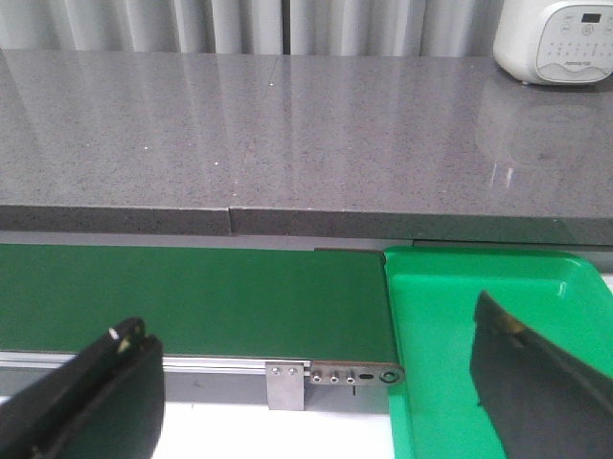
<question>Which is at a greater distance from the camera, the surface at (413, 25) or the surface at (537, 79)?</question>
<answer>surface at (413, 25)</answer>
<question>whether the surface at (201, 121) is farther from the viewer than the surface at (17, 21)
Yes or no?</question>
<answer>no</answer>
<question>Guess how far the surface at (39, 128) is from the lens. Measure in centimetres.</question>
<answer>73.9</answer>
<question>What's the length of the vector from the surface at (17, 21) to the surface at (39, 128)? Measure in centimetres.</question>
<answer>49.9</answer>
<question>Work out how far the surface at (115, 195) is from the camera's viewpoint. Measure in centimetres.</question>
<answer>57.9</answer>
